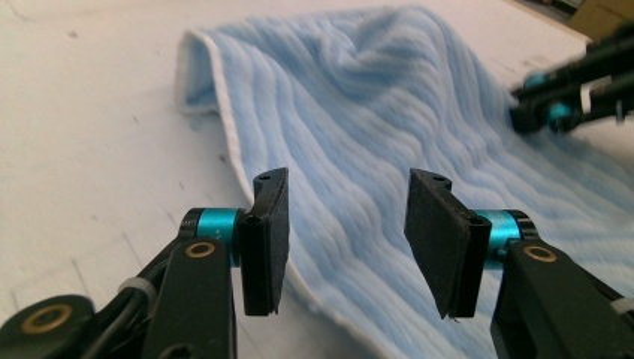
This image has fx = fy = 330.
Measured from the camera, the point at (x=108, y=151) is 16.9cm away.
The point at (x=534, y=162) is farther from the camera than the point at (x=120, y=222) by 8.4cm.
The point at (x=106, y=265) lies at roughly 13.3cm from the camera.
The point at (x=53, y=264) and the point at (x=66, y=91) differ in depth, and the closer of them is the point at (x=53, y=264).
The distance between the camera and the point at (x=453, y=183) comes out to 20.0cm.
